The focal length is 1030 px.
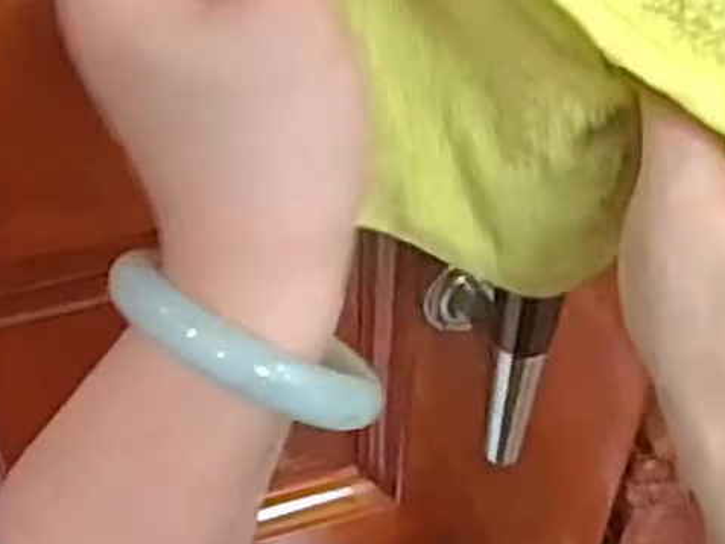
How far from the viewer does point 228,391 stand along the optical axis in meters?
0.220

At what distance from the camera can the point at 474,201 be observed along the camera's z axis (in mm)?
324

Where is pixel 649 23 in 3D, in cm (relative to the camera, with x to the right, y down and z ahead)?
(6.5, -5.8, 24.4)

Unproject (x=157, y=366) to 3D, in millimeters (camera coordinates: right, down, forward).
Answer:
(-44, 20, 220)

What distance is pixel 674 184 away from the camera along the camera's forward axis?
0.261 meters

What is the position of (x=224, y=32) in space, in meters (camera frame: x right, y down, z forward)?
(-0.028, -0.048, 0.203)

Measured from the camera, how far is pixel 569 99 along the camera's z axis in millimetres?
281

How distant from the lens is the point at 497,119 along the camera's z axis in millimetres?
306

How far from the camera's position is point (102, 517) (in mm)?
224

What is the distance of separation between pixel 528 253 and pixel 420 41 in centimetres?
7.2

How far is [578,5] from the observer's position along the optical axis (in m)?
0.240

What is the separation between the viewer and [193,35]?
0.665 feet

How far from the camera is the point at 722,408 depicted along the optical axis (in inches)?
10.94
